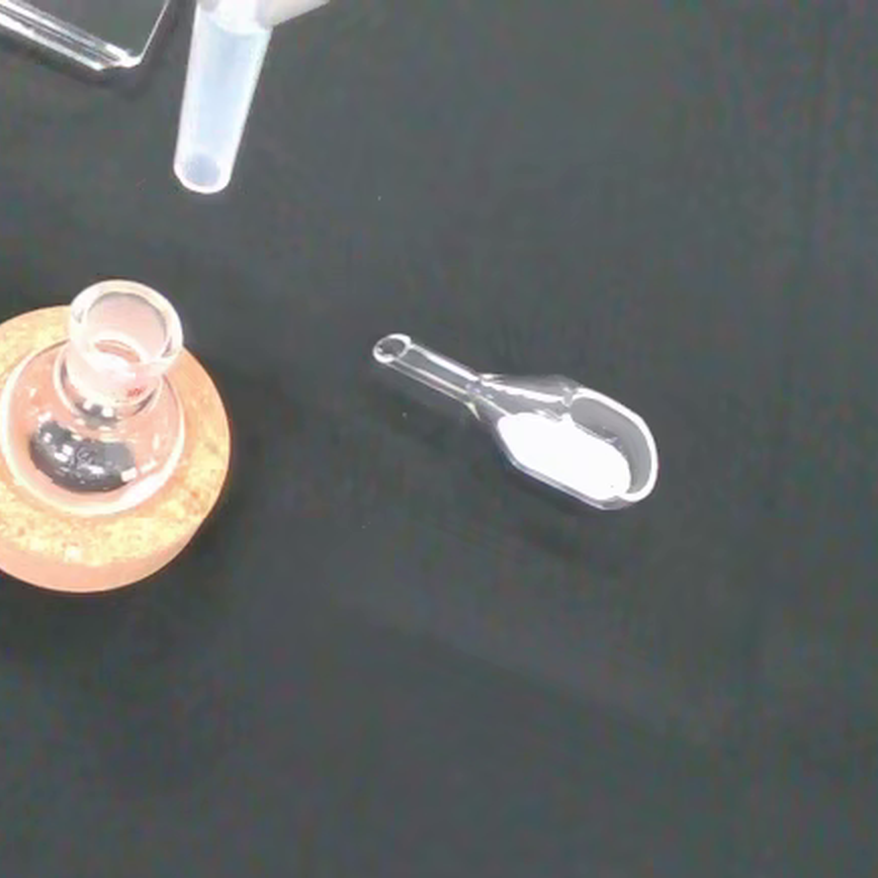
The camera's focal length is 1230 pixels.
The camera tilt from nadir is 32°.
